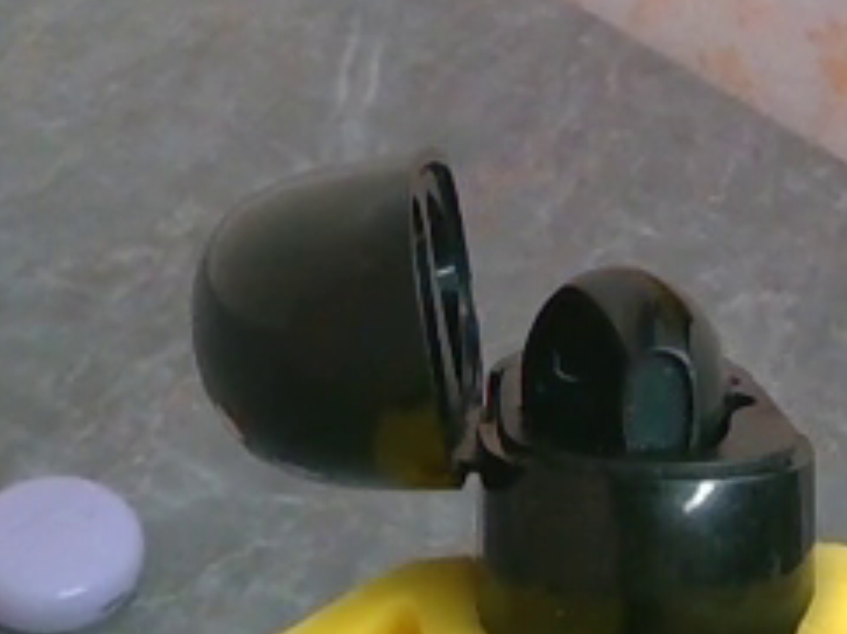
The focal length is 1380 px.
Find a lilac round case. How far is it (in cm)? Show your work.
Location: (54, 548)
Edges: (50, 478), (50, 632)
Size in the image = 632 - 478 = 154 px
True size: about 4.6 cm
Depth = focal length * true size / size in the image = 1380 * 4.6 / 154 = 41.2 cm
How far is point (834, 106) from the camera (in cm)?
83.2
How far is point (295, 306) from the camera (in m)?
0.08
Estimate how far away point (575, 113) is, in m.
0.73
